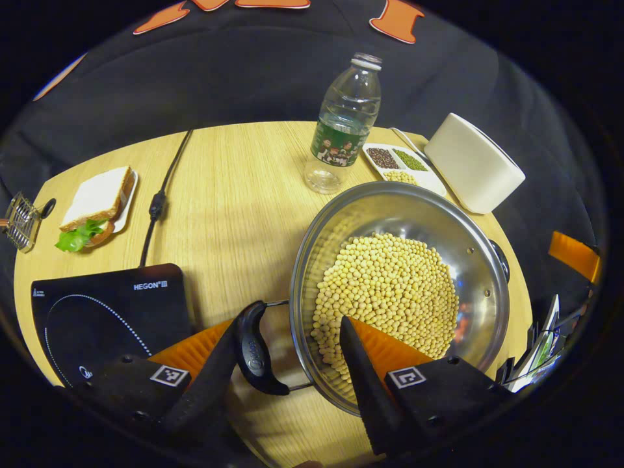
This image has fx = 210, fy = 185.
The distance from pixel column 177, row 121 to the wooden table at column 226, row 188 is 27.6 cm.
A straight line from the plate at column 123, row 214 to pixel column 242, row 192 would be 16.6 cm long.
The distance between the lens and the wooden table at column 226, row 188 is 25.0 cm.
From the viewpoint of this photo, the plate at column 123, row 214 is 17.7 cm away.
